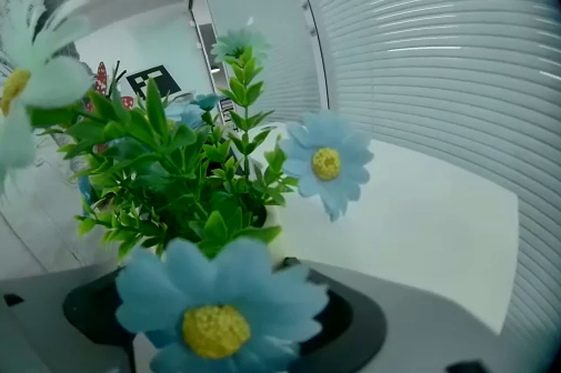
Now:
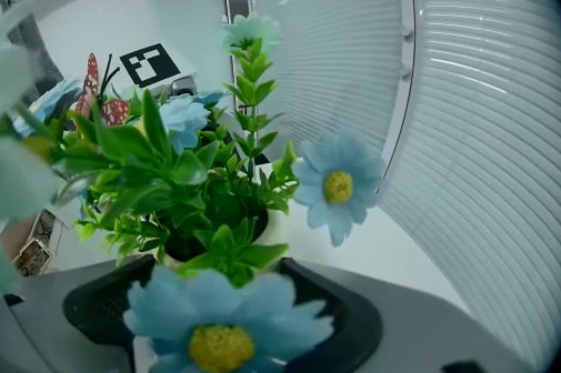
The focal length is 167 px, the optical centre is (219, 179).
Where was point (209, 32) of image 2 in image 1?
[188, 59]
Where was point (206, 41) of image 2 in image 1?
[186, 67]
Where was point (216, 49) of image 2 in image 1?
[196, 73]
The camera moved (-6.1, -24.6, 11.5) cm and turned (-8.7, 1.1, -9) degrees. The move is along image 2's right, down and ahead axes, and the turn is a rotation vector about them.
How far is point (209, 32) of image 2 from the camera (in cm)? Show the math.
Same point in image 1: (188, 59)
Lens distortion: too large to triangulate
Depth by eye ~ 162.7 cm
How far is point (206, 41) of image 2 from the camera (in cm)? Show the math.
Same point in image 1: (186, 67)
Lens distortion: too large to triangulate
Depth by eye ~ 168.2 cm
